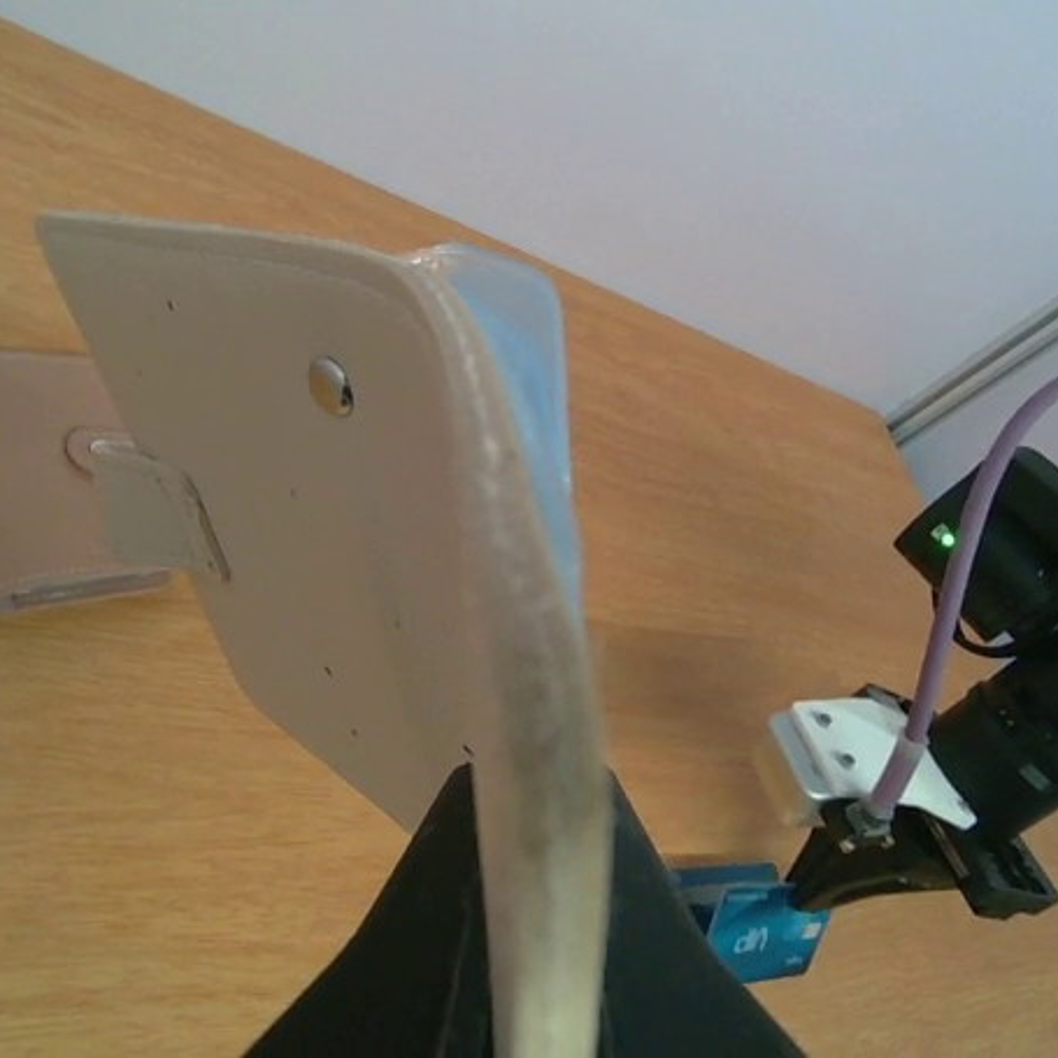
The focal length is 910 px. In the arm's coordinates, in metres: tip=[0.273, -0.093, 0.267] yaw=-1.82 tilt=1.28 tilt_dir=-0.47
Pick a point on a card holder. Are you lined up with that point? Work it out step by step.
Card holder: pixel (17, 419)
Going straight down, the gripper lands: below the image
Error right in the image ≈ -0.079 m
Error up in the image ≈ 0.219 m
Image right, in the arm's axes = (cos(yaw), sin(yaw)) = (cos(-1.82), sin(-1.82)) = (-0.247, -0.969)
Image up, in the arm's axes = (-sin(yaw), cos(yaw)) = (0.969, -0.247)
Move = error right × image right + error up × image up = -0.079 × (-0.247, -0.969) + 0.219 × (0.969, -0.247) = (0.232, 0.022) m
New position = tip + move = (0.273, -0.093) + (0.232, 0.022) = (0.505, -0.071) m
Distance to move = √(0.232² + 0.022²) = 0.233 m
Lined up (within 0.02 m)? 0.233 ≥ 0.02, so no
